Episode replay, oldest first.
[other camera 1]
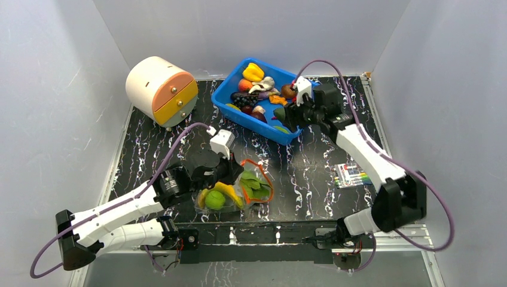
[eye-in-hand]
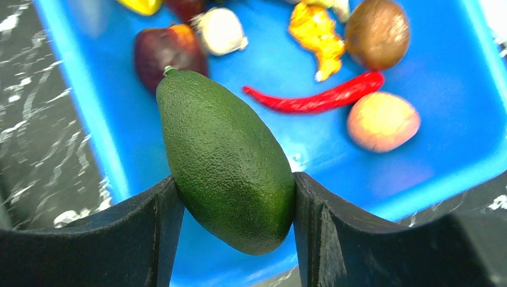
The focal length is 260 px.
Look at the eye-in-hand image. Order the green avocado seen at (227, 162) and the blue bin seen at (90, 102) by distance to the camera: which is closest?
The green avocado.
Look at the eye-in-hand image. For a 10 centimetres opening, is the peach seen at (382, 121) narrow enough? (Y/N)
Y.
